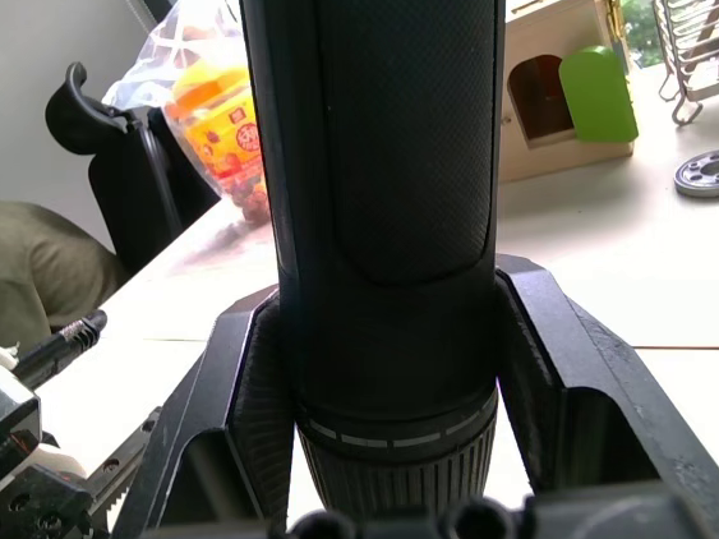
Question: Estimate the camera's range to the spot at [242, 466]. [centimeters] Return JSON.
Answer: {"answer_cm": 6.2}

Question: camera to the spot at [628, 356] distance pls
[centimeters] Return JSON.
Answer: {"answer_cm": 6.3}

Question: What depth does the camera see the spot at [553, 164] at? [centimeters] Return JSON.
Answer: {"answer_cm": 37.5}

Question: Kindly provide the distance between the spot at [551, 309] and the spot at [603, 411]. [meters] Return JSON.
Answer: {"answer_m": 0.016}

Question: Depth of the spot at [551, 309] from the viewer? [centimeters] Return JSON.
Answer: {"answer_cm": 7.1}

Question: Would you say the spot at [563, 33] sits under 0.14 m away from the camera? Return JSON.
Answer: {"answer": false}

